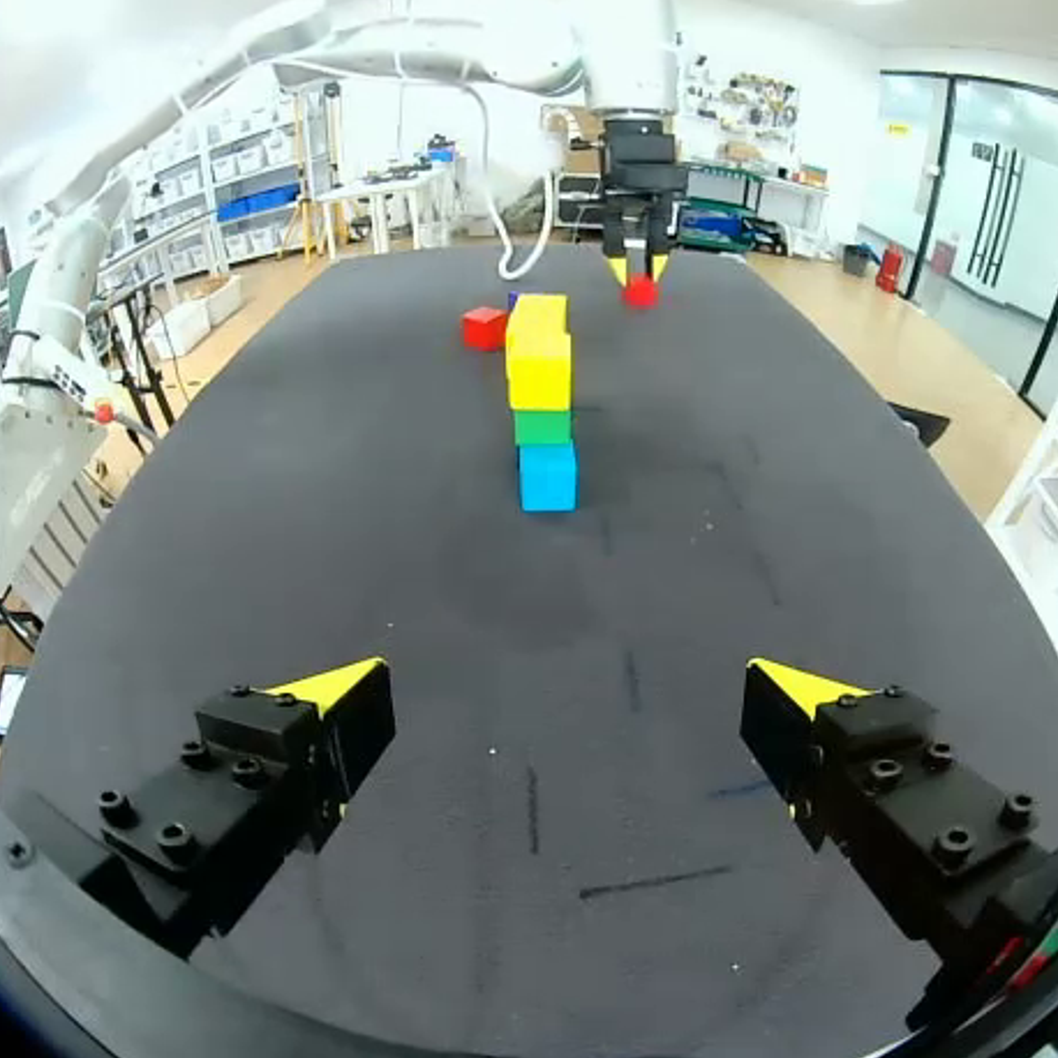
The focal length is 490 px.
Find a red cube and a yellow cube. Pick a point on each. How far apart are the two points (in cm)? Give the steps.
Red cube: at (486, 326), depth ≈ 40.9 cm
Yellow cube: at (541, 356), depth ≈ 22.9 cm
Offset in the image plane ≈ 10.6 cm
Depth offset = 40.9 - 22.9 = 18.0 cm
Total distance = √(offset in the image plane² + depth offset²) = √(10.6² + 18.0²) = 20.9 cm
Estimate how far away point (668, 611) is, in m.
0.229
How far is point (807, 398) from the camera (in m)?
0.392
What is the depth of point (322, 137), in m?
2.947
